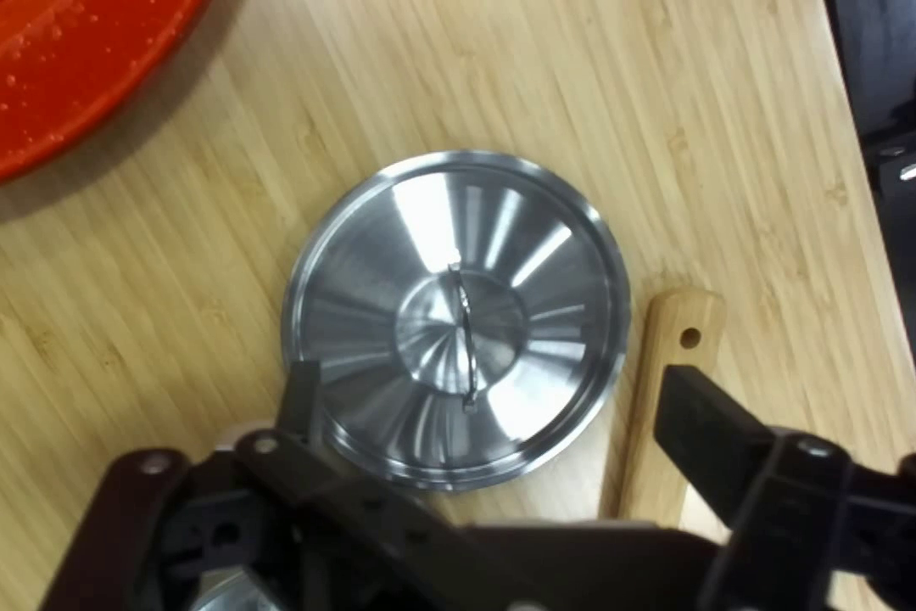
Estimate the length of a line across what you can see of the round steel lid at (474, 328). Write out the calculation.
Real size ≈ 12.0 cm
Endpoints: (306, 247), (608, 392)
Apparent size = √((608 - 306)² + (392 - 247)²) = 335 px
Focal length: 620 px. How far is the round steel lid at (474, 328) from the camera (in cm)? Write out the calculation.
Distance = focal length × real size / apparent size = 620 × 12.0 / 335 = 22.2 cm
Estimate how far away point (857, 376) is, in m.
0.239
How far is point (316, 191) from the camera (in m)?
0.208
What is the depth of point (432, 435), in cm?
22.5
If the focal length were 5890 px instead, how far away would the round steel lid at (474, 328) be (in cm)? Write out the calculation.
Distance = focal length × real size / apparent size = 5890 × 12.0 / 335 = 211.0 cm
